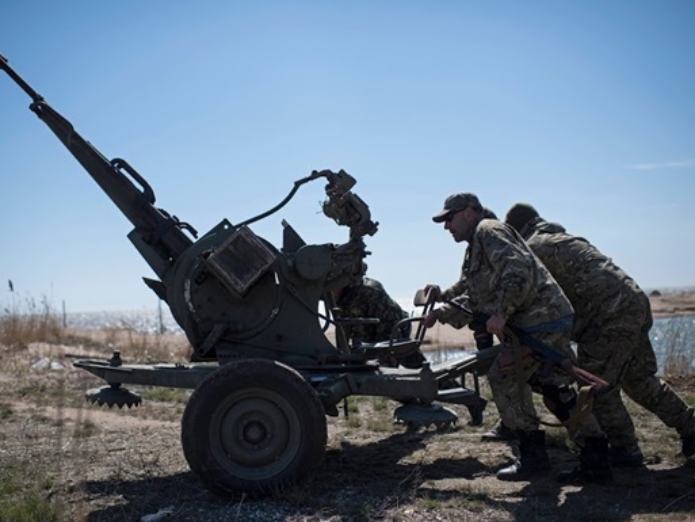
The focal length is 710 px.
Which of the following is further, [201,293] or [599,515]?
[201,293]

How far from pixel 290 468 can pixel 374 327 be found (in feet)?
11.3

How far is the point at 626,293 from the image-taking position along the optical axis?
5.99 metres

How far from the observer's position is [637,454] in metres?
5.99

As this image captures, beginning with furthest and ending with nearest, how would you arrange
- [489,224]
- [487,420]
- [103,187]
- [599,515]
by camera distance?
[487,420]
[103,187]
[489,224]
[599,515]

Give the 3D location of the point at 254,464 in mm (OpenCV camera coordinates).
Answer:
(-668, 1451, 5035)

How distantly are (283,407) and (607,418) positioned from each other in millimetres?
2859

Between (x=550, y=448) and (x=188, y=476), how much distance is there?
3396mm

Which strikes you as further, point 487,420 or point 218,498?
point 487,420

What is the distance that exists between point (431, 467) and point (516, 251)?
204 cm

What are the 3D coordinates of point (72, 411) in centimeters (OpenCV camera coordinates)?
(-347, 190, 883)

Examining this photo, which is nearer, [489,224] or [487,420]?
[489,224]

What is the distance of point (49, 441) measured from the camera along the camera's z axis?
6.94 m

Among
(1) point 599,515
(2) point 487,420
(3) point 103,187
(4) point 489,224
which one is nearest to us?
(1) point 599,515

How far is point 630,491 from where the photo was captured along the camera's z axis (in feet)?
17.1

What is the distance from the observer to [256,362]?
5.02 m

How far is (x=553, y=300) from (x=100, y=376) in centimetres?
370

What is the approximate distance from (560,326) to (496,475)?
1.34 meters

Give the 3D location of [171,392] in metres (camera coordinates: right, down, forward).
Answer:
(-2.56, 1.91, 10.22)

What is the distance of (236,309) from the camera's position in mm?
5937

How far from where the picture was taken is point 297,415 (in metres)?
4.98

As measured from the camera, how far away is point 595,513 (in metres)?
4.64

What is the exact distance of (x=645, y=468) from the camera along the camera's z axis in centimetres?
592
